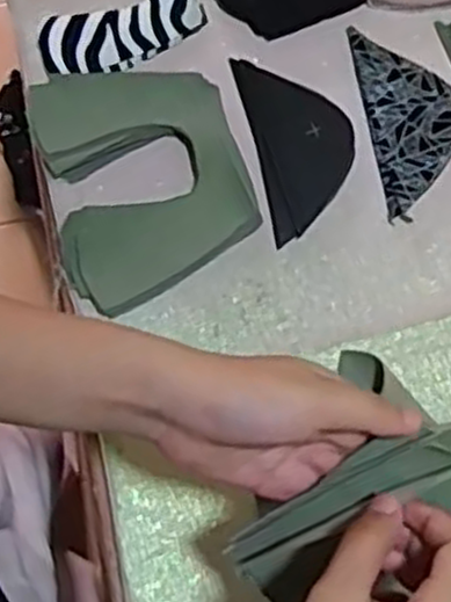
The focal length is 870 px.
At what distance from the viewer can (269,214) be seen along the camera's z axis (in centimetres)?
60.8

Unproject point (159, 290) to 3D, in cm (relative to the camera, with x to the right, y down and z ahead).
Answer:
(-4.4, -0.8, 58.6)

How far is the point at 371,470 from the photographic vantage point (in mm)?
407

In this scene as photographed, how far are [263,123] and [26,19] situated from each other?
199mm

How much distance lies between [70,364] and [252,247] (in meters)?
0.242

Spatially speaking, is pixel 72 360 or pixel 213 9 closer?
pixel 72 360

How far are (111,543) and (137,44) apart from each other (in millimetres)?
345

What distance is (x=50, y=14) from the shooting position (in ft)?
2.088

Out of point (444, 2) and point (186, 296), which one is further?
point (444, 2)

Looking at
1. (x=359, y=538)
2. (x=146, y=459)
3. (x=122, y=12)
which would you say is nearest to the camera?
(x=359, y=538)

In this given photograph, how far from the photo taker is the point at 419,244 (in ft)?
2.005

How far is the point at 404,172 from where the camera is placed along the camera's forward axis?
0.617m

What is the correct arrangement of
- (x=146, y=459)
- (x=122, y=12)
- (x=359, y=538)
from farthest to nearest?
(x=122, y=12) > (x=146, y=459) > (x=359, y=538)

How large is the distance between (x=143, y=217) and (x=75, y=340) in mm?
219

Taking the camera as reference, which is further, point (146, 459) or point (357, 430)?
point (146, 459)

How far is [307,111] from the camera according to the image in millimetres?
626

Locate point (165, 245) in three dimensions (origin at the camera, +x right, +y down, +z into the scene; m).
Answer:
(-0.040, -0.038, 0.587)

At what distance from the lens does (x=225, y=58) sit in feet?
2.072

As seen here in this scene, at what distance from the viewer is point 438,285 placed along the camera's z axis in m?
0.605

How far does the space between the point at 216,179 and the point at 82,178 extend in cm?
9.7

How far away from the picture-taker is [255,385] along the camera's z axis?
1.234ft

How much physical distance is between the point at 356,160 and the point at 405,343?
133 millimetres

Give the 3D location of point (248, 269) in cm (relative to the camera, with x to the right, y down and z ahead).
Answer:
(1.6, -2.2, 59.9)
